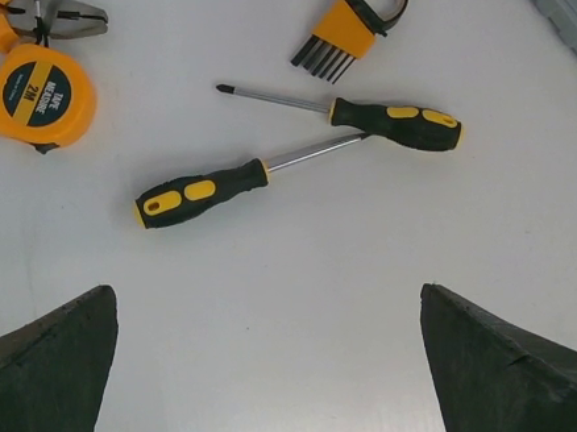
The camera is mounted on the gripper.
**Question:** How far is the yellow-and-black screwdriver near (416, 128) from the end effector fingertips in inches? Leave out the unit.
**Answer:** 8.1

**Question:** gripper has to go left to reach the tape measure near (41, 99)?
**Answer:** Yes

**Question:** Is the gap between the fingertips and the orange-handled pliers near (67, 17) smaller than 5 inches?
**Answer:** No

